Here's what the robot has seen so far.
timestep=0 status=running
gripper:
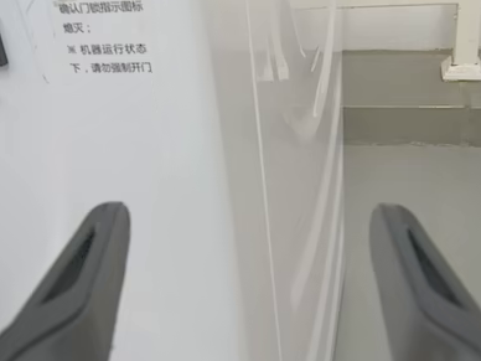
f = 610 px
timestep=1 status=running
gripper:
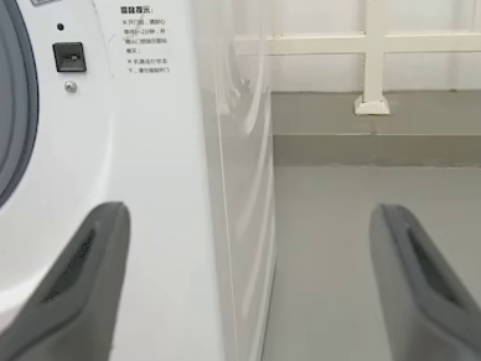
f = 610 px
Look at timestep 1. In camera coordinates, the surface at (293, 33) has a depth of 1465 millimetres.
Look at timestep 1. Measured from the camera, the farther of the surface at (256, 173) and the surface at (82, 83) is the surface at (256, 173).
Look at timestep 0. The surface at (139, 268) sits 249 millimetres from the camera.
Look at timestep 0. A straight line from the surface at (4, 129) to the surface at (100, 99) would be 63 millimetres long.
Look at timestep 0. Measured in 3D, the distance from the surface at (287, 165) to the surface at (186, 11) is 154 millimetres.
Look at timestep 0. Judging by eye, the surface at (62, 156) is 232 millimetres from the camera.
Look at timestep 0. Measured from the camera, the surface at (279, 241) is 314 millimetres away.
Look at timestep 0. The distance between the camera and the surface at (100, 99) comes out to 210 millimetres.
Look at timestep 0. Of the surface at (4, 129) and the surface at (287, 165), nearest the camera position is the surface at (4, 129).
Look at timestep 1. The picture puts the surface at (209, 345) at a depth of 523 millimetres.
